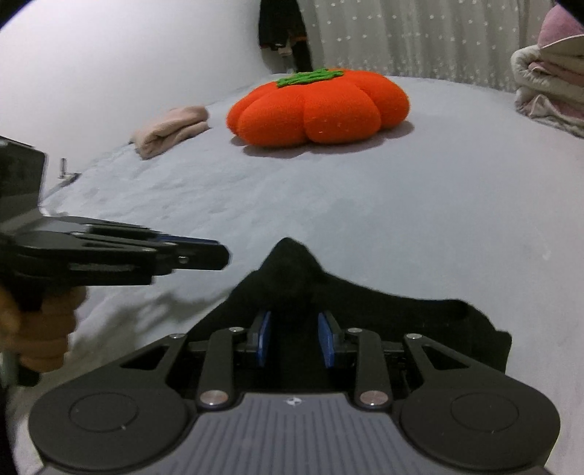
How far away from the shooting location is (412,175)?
32.4 centimetres

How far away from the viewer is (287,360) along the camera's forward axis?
0.478 feet

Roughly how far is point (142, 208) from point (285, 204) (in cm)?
25.8

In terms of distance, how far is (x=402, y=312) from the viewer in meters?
0.159

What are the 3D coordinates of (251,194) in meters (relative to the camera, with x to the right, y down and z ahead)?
(-0.056, -0.079, 0.354)

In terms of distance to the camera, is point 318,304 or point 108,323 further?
point 108,323

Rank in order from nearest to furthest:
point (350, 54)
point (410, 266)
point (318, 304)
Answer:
1. point (318, 304)
2. point (410, 266)
3. point (350, 54)

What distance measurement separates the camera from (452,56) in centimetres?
141.6

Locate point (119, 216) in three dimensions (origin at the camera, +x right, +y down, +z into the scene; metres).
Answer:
(-0.303, -0.066, 0.404)

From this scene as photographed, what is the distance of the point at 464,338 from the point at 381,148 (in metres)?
0.349

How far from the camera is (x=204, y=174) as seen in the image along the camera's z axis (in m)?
0.450

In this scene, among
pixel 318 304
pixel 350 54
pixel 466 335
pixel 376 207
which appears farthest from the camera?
pixel 350 54

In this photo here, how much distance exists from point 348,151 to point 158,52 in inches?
74.00

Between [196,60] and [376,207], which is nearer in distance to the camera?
[376,207]

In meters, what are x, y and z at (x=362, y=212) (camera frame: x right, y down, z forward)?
(0.073, -0.044, 0.281)

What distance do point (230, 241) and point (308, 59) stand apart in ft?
8.658

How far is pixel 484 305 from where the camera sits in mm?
168

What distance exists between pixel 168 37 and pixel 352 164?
6.525 ft

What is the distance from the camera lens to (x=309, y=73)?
0.528m

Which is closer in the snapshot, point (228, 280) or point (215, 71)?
point (228, 280)

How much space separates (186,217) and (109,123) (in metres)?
1.627

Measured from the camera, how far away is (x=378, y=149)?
40.1 cm

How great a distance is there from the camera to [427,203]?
0.897 ft
